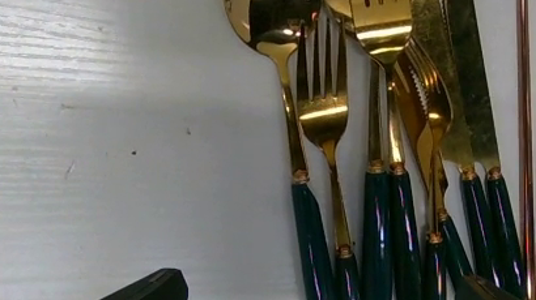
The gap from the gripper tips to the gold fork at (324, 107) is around 10.6 cm.
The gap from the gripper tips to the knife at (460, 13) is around 15.8 cm.
